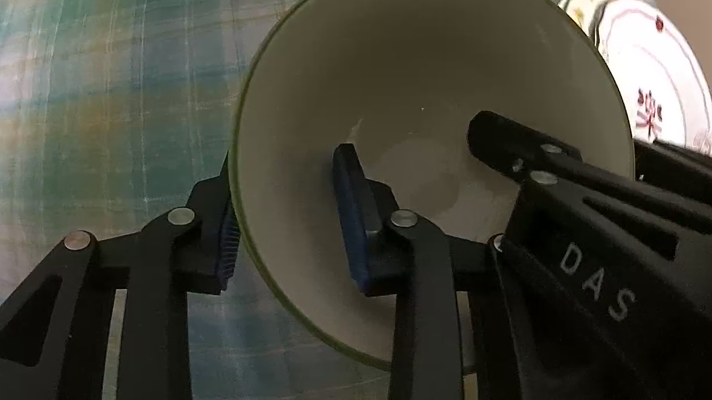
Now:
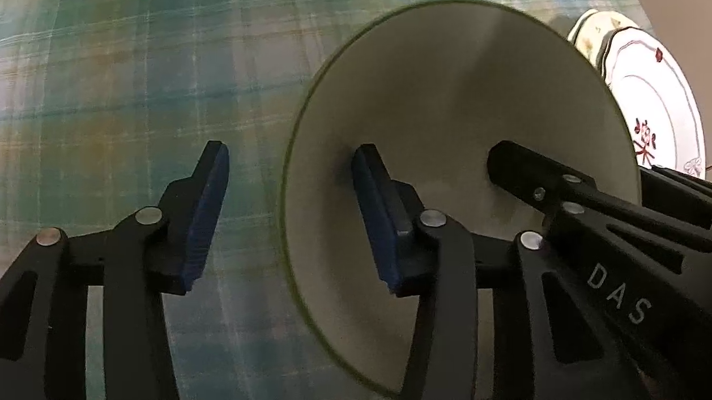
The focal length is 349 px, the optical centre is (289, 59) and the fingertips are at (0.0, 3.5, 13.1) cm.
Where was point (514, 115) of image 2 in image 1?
[498, 84]
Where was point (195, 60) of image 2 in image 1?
[187, 45]
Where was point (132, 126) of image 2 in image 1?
[128, 107]
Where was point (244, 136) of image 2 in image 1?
[230, 110]
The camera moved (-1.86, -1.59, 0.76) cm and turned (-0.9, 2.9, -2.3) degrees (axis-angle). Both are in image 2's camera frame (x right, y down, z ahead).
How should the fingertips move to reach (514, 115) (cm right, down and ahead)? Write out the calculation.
Same point in image 1: (498, 84)
Lens distortion: too large to triangulate
Depth by eye: about 12.3 cm
Right of the camera: about 9.4 cm
Down from the camera: about 2.3 cm
Offset = (right, down, depth) - fingertips = (9.4, 2.3, 12.3) - (0.0, 3.5, 13.1) = (9.4, -1.2, -0.8) cm
Between the fingers? no
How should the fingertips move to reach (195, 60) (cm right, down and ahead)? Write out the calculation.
Same point in image 1: (187, 45)
Lens distortion: small
With the camera's turn undone = (187, 45) rotated by (0.9, -2.9, 2.3) degrees = (168, 35)
Parallax in x = 168 - 195 = -27 px
Pixels from centre = 168 - 289 = -121 px
Depth = (focal length * move right - pixels from centre * move ahead) / parallax = (349 * (-1.86) - (-121) * 0.76) / (-27) = (-649.14 - (-91.96)) / (-27) = -557.18 / (-27) = 20.6 cm
Right of the camera: about -5.7 cm
Down from the camera: about 0.1 cm
Offset = (right, down, depth) - fingertips = (-5.7, 0.1, 20.6) - (0.0, 3.5, 13.1) = (-5.7, -3.4, 7.5) cm
Between the fingers? no
